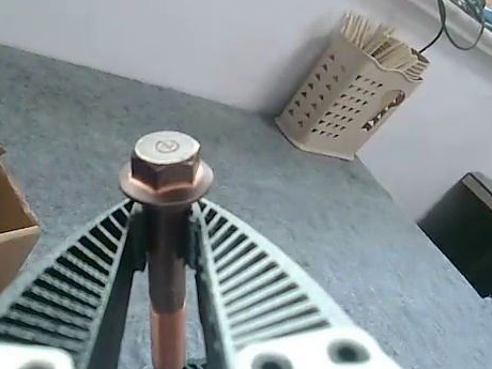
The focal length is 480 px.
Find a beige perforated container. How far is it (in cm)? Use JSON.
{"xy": [349, 95], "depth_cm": 67.0}
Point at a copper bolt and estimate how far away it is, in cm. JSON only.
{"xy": [166, 177], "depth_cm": 11.1}
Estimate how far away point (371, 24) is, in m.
0.703
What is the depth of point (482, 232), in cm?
125.2
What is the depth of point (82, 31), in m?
0.519
